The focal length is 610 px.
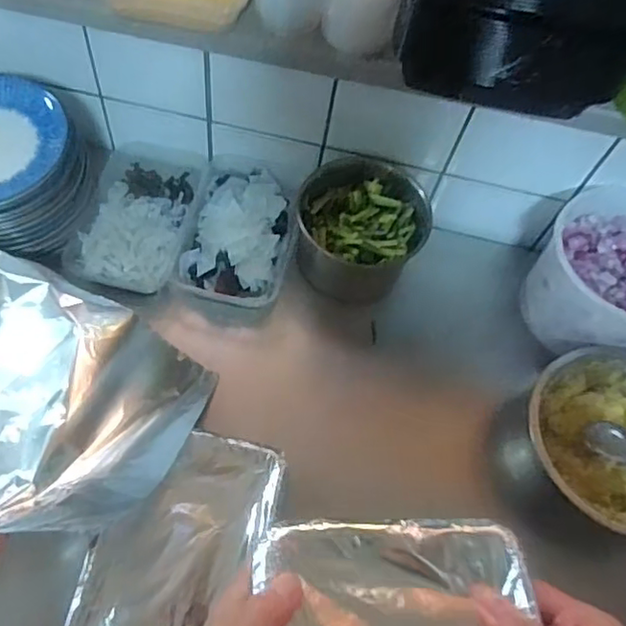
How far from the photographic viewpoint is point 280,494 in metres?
0.65

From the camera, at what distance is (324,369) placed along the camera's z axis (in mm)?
766

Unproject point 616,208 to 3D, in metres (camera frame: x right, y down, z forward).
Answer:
(0.353, -0.126, 0.771)

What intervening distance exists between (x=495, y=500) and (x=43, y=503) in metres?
0.48

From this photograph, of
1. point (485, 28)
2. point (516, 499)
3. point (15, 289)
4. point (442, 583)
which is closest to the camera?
point (442, 583)

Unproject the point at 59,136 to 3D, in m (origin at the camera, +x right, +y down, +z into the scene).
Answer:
(-0.296, -0.206, 0.673)

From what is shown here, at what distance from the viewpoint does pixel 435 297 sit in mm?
929

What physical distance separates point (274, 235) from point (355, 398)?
22.2 cm

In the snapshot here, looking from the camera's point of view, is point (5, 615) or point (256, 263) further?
point (256, 263)

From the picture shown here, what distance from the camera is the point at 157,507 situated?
62.8 centimetres

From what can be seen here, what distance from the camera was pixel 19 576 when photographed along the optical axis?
23.98 inches

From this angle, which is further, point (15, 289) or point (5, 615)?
point (15, 289)

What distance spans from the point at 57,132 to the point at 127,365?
28.6 centimetres

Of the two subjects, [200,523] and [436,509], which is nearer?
[200,523]

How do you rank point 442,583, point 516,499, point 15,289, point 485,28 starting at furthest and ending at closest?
point 516,499 → point 15,289 → point 485,28 → point 442,583

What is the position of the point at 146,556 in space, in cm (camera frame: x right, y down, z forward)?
(-16.7, 23.9, 60.7)

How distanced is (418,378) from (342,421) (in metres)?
0.11

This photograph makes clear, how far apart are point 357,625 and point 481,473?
41.7cm

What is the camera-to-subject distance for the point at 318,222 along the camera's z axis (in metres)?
0.77

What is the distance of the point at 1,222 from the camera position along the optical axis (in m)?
0.67

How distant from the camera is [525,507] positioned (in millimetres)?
726

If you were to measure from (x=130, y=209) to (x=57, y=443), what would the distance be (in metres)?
0.32

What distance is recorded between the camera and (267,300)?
2.455 ft
